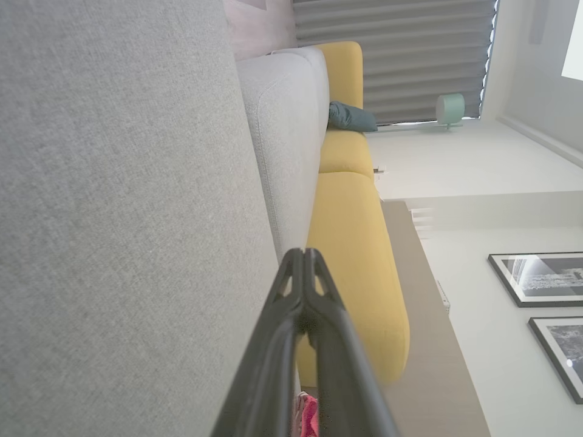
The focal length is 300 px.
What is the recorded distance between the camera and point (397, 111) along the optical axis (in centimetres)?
362.7

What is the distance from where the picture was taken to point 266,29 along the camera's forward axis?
2.09 metres

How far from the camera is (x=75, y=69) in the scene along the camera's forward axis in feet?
0.47

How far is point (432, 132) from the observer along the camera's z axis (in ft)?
10.84

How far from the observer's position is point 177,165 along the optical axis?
0.716ft

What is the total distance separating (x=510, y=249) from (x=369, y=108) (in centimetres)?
242.7

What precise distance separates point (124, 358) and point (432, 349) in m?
1.10

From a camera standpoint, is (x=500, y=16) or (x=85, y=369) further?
(x=500, y=16)

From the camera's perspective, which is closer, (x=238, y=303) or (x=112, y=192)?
(x=112, y=192)

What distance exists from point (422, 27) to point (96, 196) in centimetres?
394.7

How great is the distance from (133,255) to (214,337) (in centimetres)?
11.7

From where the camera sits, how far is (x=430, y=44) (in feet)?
10.58

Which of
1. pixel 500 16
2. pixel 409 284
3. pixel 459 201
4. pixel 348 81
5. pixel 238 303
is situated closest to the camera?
pixel 238 303

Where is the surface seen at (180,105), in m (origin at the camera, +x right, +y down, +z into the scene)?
(-0.083, -0.085, 0.227)

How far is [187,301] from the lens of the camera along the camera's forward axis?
21.9cm

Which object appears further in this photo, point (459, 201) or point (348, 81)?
point (348, 81)

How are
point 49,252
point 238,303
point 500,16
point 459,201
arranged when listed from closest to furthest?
point 49,252 < point 238,303 < point 459,201 < point 500,16

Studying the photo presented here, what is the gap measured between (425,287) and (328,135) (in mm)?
1494

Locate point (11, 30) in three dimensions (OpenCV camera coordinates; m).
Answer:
(-0.111, -0.075, 0.116)

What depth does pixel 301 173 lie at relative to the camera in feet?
2.75

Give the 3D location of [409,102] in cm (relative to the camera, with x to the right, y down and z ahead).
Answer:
(142.0, -140.0, 355.8)

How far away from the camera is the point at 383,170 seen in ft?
8.24

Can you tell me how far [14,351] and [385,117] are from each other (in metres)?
4.01
